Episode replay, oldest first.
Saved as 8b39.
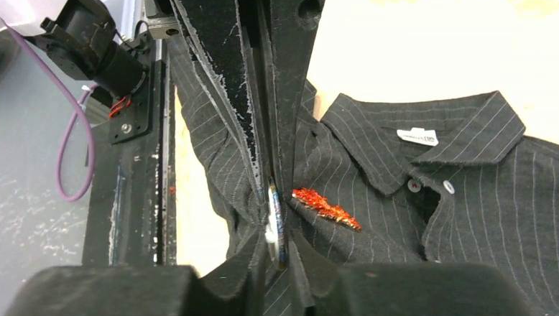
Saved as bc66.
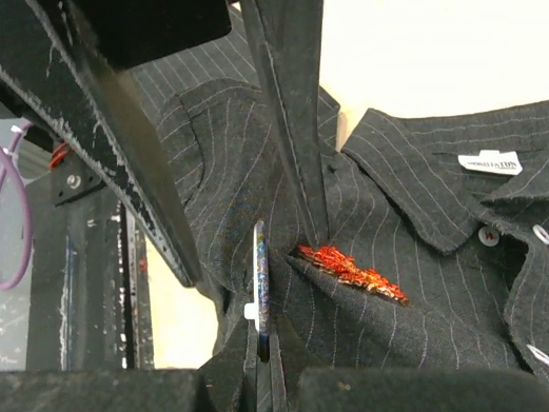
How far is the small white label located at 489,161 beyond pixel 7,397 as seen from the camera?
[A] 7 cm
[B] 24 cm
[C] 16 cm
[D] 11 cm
B
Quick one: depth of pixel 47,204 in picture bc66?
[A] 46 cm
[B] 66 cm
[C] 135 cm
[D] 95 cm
A
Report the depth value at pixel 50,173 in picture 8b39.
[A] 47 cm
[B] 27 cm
A
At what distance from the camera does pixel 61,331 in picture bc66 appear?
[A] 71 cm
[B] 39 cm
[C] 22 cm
B
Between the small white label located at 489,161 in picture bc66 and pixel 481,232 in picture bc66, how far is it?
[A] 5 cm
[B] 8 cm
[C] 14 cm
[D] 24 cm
A
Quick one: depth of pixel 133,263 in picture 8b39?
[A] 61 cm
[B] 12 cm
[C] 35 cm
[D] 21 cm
C
